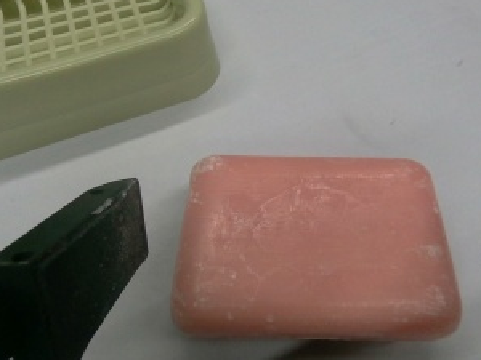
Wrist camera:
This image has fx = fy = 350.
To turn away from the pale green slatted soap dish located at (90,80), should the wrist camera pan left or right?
right

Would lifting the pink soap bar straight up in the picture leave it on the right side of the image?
yes

